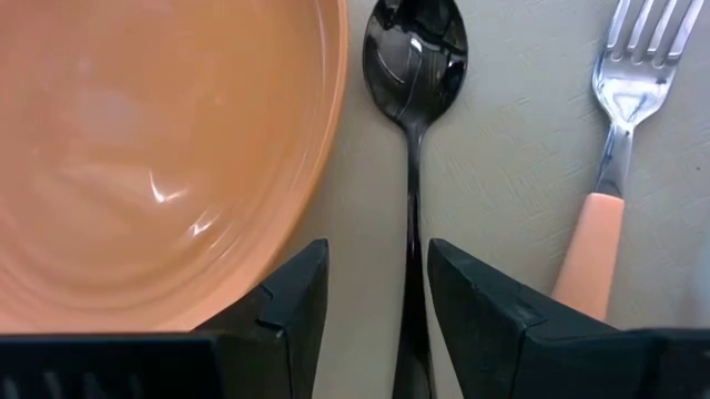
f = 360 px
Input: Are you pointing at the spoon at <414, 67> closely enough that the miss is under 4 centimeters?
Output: no
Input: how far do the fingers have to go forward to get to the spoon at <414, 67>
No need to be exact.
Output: 4 centimeters
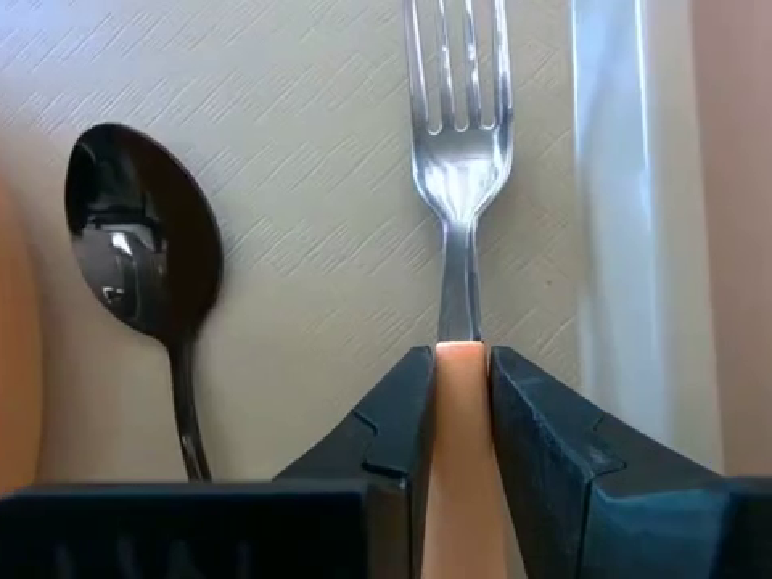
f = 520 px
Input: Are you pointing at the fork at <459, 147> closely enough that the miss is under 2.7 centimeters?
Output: no
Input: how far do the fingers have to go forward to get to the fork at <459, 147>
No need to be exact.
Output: 3 centimeters
